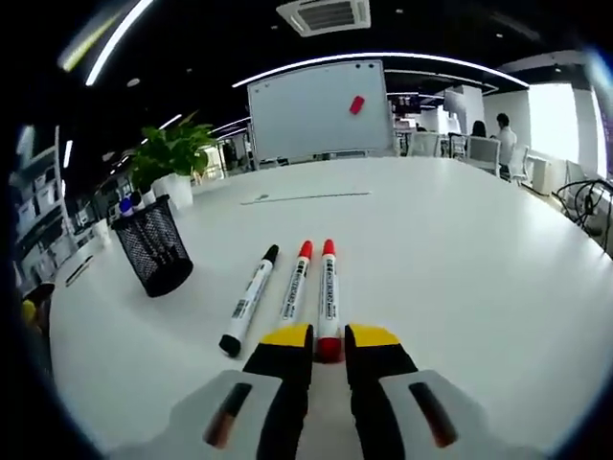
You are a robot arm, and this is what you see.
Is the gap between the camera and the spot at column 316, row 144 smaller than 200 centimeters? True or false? true
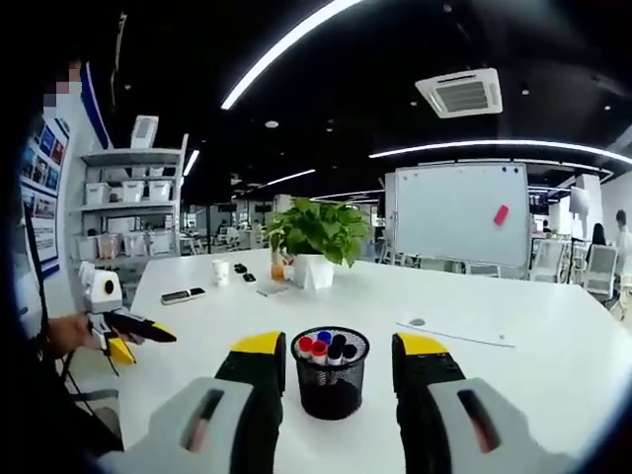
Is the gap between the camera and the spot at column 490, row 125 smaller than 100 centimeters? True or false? false
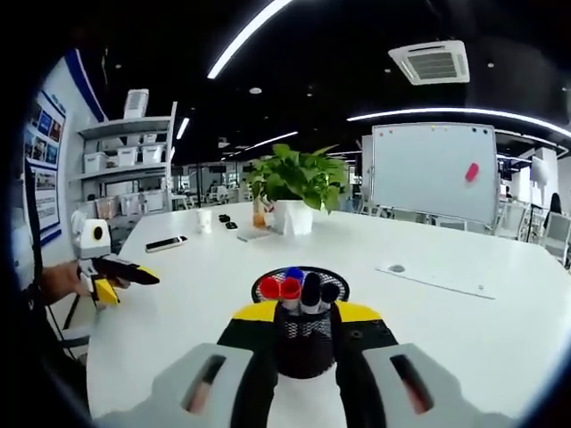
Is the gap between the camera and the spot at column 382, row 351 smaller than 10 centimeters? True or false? true
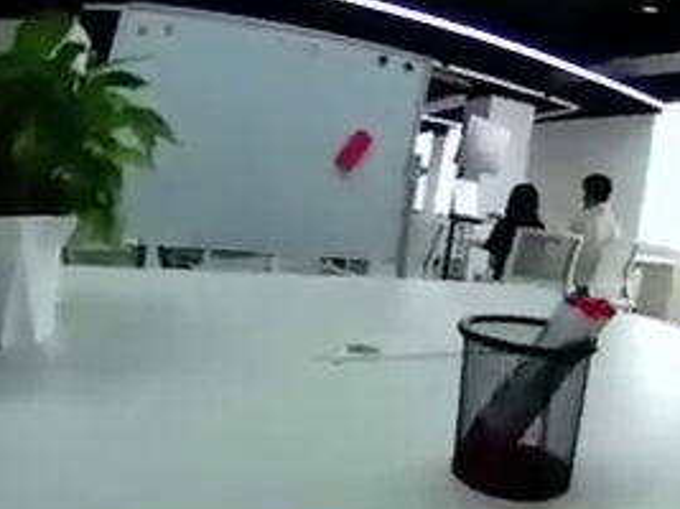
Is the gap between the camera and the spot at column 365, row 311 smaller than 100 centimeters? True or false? true
